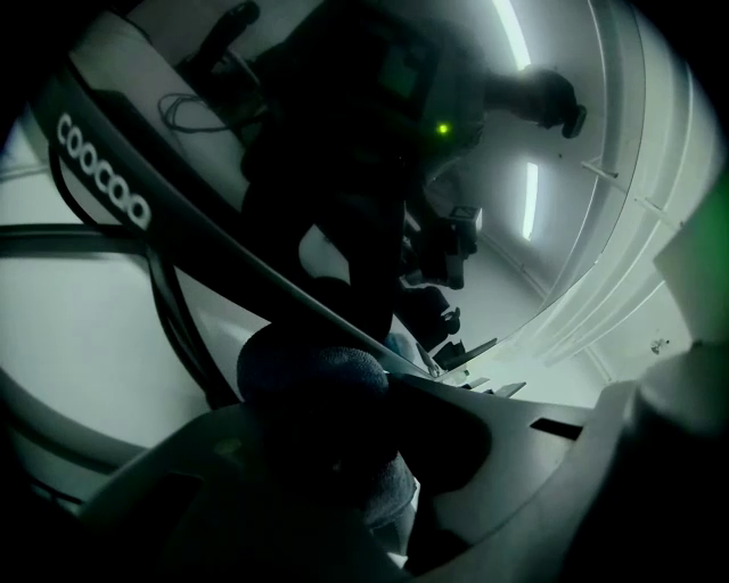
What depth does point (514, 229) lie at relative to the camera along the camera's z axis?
0.683 metres

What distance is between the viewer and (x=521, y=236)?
0.732 metres

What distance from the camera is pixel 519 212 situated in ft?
2.001

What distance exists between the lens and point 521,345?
197.4 cm

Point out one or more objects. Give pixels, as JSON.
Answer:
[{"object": "glossy screen", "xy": [342, 171]}, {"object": "bunched cloth", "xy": [312, 383]}]

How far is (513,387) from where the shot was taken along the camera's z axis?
2.224 ft
